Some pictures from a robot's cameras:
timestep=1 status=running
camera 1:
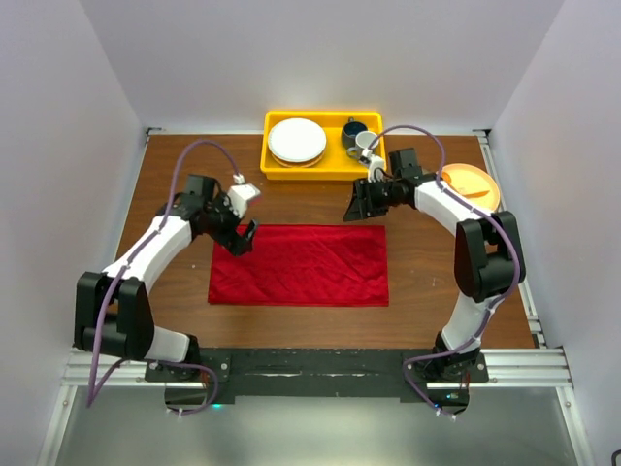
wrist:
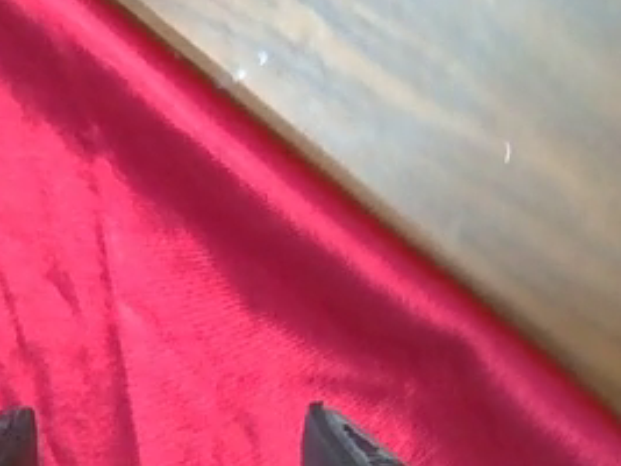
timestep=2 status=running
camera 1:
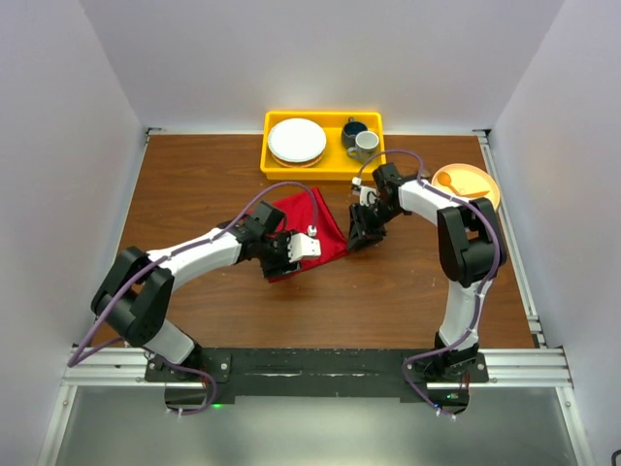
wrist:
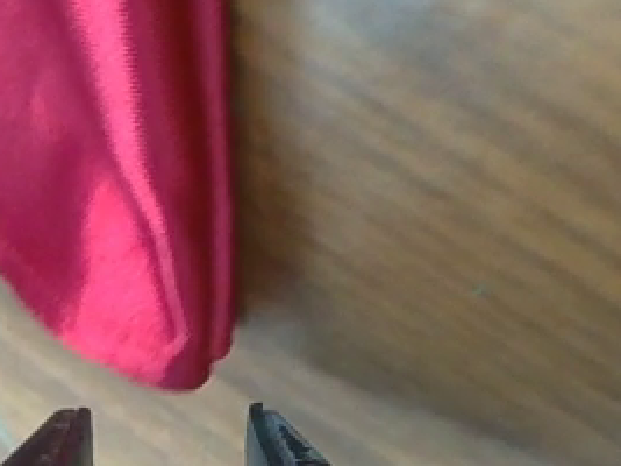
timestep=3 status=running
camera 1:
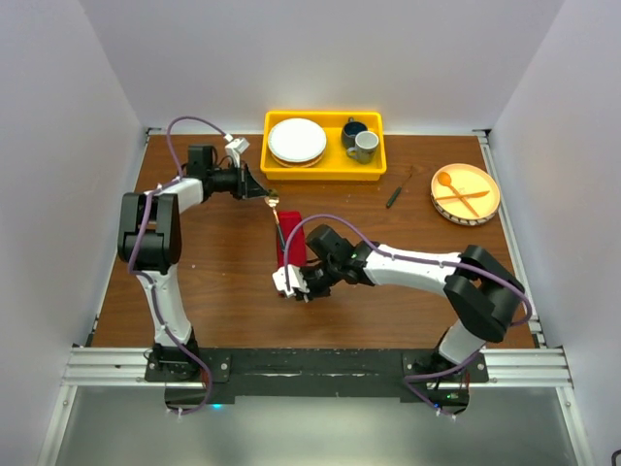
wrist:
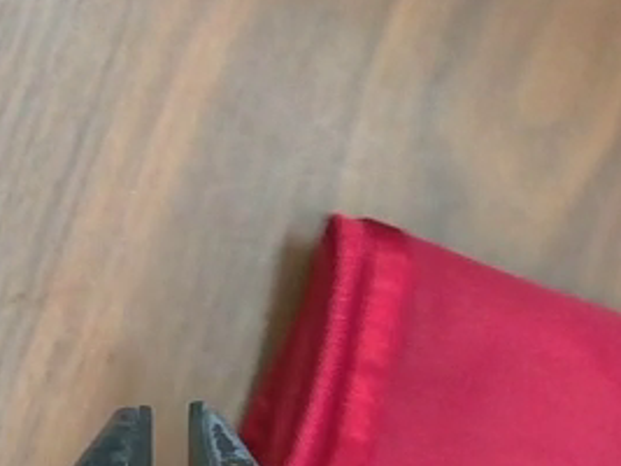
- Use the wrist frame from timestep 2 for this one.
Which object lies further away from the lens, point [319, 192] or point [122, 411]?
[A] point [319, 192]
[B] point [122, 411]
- B
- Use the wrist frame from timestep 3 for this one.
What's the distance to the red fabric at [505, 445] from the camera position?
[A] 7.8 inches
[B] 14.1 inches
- A
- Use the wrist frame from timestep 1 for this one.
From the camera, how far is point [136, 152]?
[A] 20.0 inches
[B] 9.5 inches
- B
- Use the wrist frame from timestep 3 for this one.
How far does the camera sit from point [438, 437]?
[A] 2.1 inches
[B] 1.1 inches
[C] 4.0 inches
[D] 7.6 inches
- D
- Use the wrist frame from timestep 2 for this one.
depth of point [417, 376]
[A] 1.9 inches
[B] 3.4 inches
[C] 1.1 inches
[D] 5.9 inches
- D
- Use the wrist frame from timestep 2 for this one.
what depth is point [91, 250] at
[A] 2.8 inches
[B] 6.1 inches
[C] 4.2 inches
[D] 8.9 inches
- B
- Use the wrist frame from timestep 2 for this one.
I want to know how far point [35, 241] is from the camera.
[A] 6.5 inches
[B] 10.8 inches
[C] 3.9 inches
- A
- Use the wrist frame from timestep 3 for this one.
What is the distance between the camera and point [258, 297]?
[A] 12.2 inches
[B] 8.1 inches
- B
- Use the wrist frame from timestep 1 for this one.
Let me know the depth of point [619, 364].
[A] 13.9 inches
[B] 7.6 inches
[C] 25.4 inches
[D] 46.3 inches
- B
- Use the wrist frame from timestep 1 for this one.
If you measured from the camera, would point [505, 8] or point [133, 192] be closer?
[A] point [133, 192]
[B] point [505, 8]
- B
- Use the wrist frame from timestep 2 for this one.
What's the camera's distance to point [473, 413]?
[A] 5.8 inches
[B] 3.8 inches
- A
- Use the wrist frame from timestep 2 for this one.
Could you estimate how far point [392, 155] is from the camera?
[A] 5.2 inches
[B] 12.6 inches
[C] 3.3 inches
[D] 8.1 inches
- A
